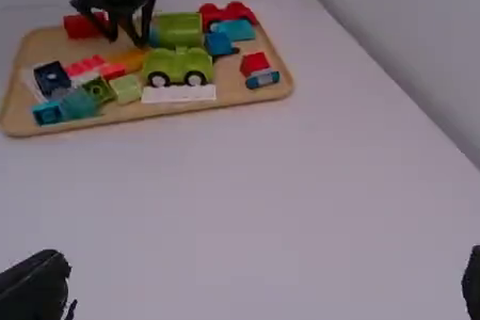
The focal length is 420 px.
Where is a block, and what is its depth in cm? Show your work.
Pixel: (128, 88)
Edges: (115, 93), (140, 84)
Size in pixels = sqrt((140 - 115)^2 + (93 - 84)^2) = 27 px
Real size: about 3.3 cm
Distance from the camera = focal length * real size / size in pixels = 420 * 3.3 / 27 = 51.3 cm
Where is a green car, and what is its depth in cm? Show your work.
Pixel: (187, 66)
Edges: (143, 68), (212, 65)
Size in pixels = sqrt((212 - 143)^2 + (68 - 65)^2) = 69 px
Real size: about 9.3 cm
Distance from the camera = focal length * real size / size in pixels = 420 * 9.3 / 69 = 56.6 cm
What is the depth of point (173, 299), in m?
0.348
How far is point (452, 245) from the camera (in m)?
0.399
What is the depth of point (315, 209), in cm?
42.6
